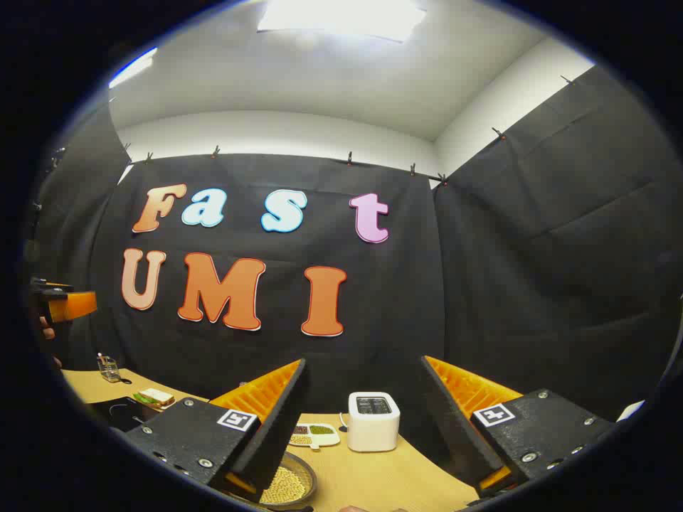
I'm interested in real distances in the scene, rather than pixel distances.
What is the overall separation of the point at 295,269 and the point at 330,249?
19.3cm

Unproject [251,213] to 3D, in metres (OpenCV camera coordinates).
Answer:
(-0.441, -0.234, 1.034)

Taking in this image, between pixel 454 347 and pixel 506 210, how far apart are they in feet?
2.491

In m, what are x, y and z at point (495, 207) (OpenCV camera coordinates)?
(0.704, -0.263, 0.856)

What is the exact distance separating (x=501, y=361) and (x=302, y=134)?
2688 mm

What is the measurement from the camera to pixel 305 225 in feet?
3.504

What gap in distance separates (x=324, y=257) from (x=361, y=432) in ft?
2.619

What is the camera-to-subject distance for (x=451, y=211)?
1.203 metres

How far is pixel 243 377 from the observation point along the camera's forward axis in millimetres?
735

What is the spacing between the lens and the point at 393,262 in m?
1.095

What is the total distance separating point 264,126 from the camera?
6.669 ft

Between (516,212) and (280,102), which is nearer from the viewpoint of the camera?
(516,212)

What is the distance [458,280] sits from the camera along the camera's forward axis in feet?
3.324

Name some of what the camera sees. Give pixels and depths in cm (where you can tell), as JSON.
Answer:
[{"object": "table", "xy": [387, 476]}, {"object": "pot", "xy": [287, 485]}, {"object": "white toaster", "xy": [373, 421], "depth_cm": 39.1}, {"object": "cooktop", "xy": [117, 412]}]

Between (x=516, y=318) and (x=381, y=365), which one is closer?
(x=516, y=318)

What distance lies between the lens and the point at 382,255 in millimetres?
1095

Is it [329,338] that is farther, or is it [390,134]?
[390,134]

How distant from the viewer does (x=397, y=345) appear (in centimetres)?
92.8
